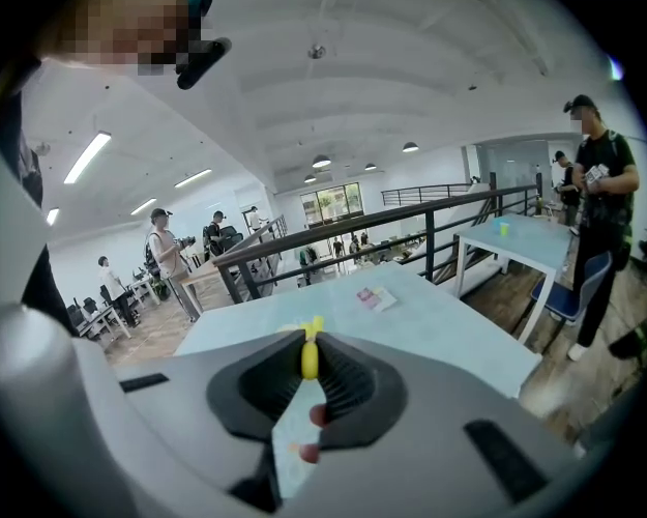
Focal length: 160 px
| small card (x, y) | column 376, row 296 |
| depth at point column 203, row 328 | 63.1 centimeters. |
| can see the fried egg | False. |
